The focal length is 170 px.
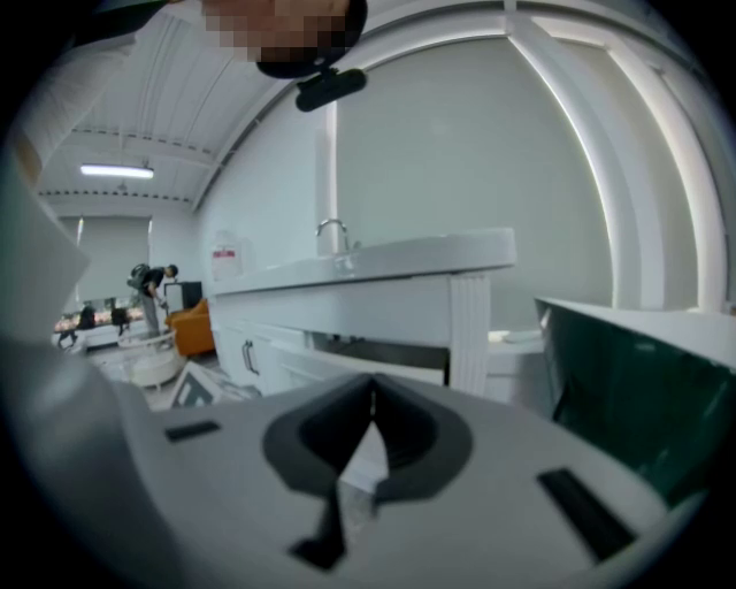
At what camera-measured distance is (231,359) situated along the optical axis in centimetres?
60.8

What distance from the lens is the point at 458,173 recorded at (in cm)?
70.9

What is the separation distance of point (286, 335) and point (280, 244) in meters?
0.952

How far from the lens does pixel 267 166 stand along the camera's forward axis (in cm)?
116.7

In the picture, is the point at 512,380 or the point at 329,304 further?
the point at 512,380

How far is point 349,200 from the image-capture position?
1015mm

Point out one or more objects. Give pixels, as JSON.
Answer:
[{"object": "dark green tub", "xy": [645, 368]}]

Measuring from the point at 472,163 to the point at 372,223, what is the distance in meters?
0.617

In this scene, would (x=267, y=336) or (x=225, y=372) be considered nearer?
(x=267, y=336)

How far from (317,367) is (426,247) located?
216 millimetres

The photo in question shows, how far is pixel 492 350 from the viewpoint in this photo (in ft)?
1.942

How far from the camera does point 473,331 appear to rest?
0.206 metres

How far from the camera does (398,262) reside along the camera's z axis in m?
0.240

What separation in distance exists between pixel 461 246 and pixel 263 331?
50.3 centimetres

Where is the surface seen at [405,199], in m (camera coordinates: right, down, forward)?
(0.182, -0.486, 0.851)

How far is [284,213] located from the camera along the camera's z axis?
1.069 meters

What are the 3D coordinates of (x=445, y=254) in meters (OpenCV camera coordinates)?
(0.096, -0.047, 0.212)

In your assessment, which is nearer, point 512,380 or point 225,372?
point 512,380
